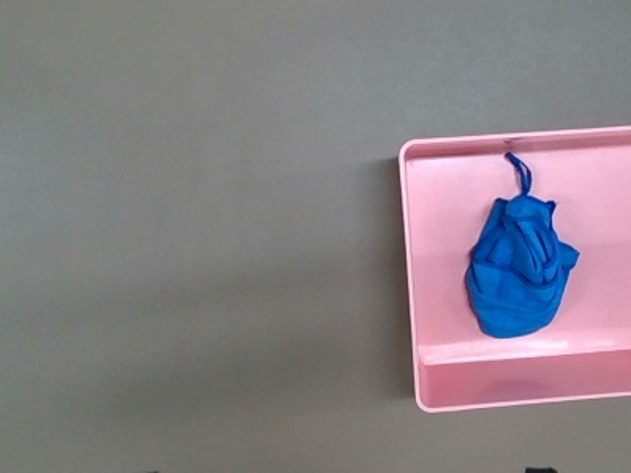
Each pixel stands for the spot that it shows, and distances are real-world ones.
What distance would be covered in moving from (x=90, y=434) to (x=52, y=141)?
1.005 ft

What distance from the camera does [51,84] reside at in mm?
628

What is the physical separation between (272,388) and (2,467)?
1.006 ft

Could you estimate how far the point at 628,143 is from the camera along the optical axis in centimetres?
57.7

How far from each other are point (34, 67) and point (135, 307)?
25.3 cm

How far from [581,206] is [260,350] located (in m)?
0.360

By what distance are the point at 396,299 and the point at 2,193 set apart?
40.8 centimetres

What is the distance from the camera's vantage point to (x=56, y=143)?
63.5cm

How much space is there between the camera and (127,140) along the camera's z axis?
628 mm

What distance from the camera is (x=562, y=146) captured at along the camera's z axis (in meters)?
0.585

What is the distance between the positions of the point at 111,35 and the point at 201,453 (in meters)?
0.433

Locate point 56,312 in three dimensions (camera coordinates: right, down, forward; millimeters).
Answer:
(-264, 79, 658)

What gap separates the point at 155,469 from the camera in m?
0.670

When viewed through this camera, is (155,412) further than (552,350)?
Yes

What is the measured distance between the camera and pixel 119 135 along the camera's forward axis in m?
0.628

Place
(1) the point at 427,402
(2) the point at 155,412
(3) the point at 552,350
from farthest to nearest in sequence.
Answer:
(2) the point at 155,412 → (3) the point at 552,350 → (1) the point at 427,402

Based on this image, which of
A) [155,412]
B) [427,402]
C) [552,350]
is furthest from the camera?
[155,412]

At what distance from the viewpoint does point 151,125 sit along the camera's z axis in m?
0.624

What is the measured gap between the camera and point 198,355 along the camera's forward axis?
64.9 centimetres

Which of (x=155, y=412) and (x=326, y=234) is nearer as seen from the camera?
(x=326, y=234)

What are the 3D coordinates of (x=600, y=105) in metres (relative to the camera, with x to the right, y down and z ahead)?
(0.280, -0.129, 0.577)

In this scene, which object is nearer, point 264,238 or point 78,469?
point 264,238

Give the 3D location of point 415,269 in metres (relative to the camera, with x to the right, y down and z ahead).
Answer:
(0.102, 0.034, 0.617)
